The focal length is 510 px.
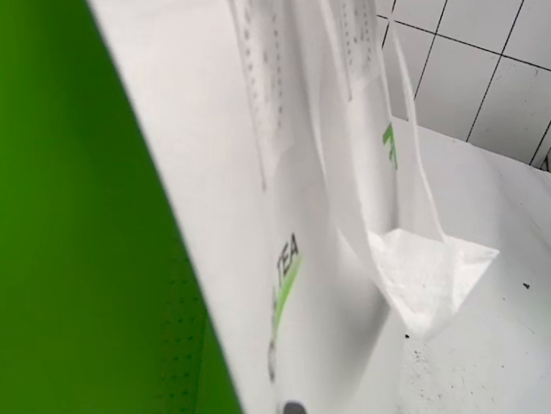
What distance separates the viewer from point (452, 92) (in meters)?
0.633

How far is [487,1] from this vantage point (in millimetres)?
569

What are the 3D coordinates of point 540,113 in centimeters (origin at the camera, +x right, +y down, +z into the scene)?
(31.3, -10.7, 61.1)

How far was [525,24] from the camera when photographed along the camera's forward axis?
22.38 inches

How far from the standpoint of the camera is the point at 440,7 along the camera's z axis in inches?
23.15

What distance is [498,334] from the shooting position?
386mm

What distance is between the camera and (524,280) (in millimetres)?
438

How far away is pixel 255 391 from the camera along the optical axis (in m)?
0.079

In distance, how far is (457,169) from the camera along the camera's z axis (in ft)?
1.814

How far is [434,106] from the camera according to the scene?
649mm
